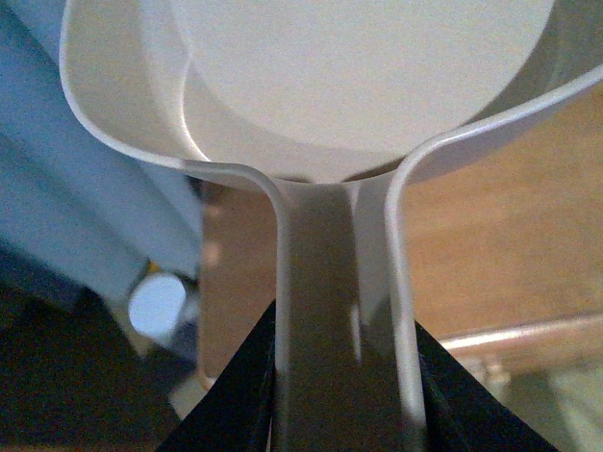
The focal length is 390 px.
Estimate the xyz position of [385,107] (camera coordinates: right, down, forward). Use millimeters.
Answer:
(37, -52, 170)

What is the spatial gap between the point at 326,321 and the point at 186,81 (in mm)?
165

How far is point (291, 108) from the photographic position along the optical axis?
18.1 cm

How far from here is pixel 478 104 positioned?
0.522 feet

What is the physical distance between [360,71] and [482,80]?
5.3cm

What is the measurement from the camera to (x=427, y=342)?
7.9cm

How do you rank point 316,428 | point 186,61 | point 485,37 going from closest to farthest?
point 316,428
point 485,37
point 186,61

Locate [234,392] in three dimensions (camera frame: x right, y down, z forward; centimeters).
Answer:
(-1.2, 2.9, 6.6)

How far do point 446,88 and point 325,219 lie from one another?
4.06 inches

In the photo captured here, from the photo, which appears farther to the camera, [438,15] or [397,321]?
[438,15]

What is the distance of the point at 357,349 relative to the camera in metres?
0.09

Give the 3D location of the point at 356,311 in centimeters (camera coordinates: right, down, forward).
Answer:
(1.3, 2.0, 9.0)

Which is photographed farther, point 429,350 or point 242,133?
point 242,133

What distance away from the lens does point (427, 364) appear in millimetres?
73

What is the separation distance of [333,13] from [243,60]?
1.92 inches

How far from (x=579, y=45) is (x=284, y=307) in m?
0.15

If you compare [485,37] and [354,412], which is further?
[485,37]

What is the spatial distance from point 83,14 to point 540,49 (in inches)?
7.72

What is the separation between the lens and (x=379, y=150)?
164 millimetres

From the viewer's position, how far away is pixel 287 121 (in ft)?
0.59

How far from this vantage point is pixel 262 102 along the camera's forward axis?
18.6 centimetres

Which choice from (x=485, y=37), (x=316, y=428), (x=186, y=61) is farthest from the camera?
(x=186, y=61)

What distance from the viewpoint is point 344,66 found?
17.9cm
